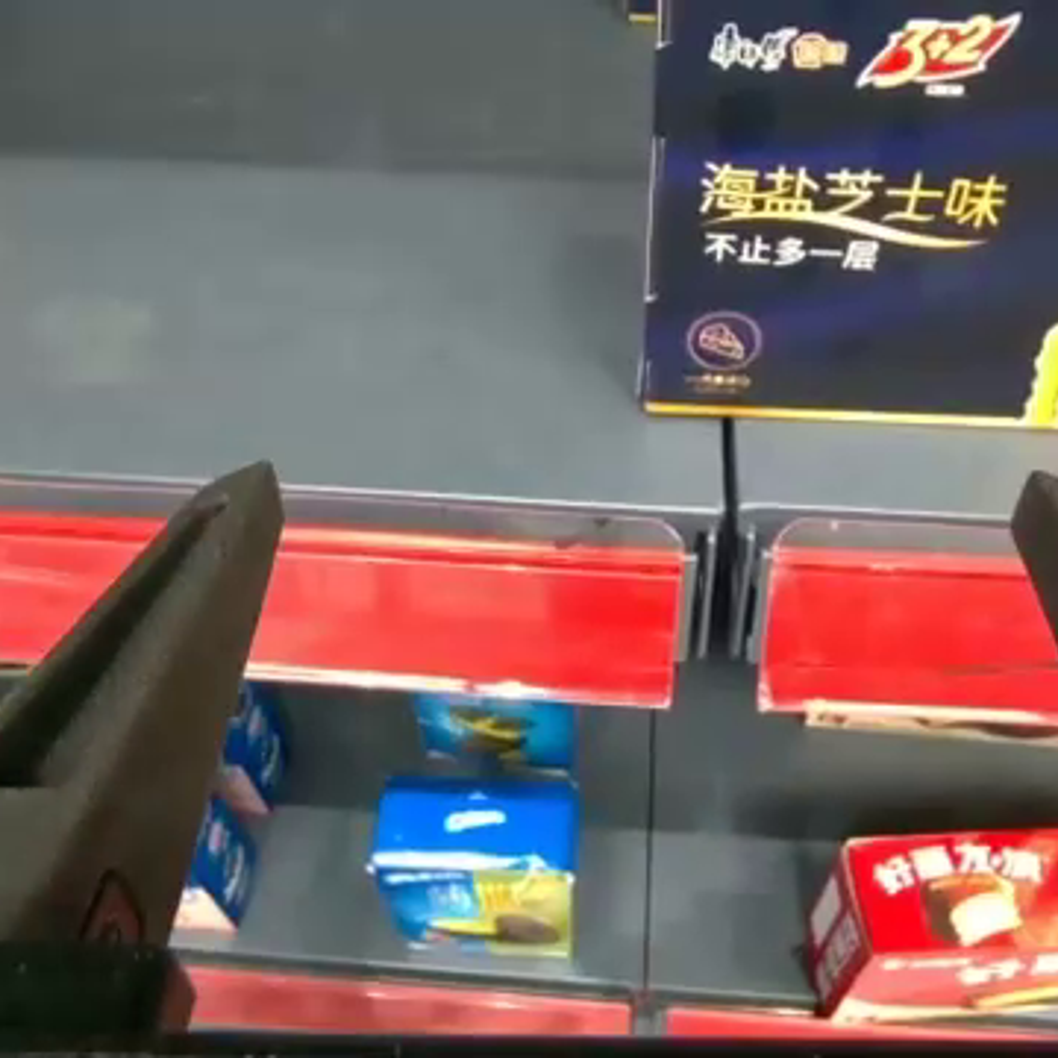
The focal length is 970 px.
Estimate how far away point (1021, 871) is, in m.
0.457
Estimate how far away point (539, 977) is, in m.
0.528
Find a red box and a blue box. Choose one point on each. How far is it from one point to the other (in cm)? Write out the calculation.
Red box: at (985, 921), depth ≈ 44.5 cm
Blue box: at (477, 839), depth ≈ 45.2 cm
Gap across the image ≈ 24.0 cm
Depth gap = 45.2 − 44.5 = 0.7 cm
Total distance = √(gap across the image² + depth gap²) = √(24.0² + 0.7²) = 24.0 cm
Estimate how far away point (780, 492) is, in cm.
22.1
